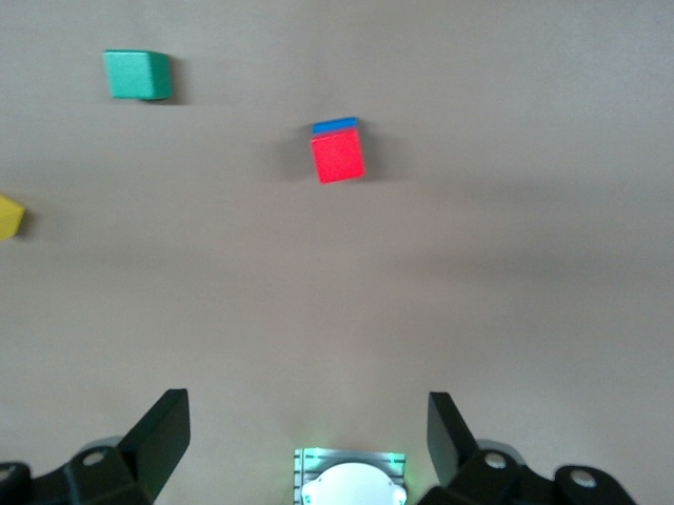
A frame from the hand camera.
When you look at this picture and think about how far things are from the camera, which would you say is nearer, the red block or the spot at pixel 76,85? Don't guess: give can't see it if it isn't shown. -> the red block
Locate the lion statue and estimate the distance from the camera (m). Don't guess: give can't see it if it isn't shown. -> can't see it
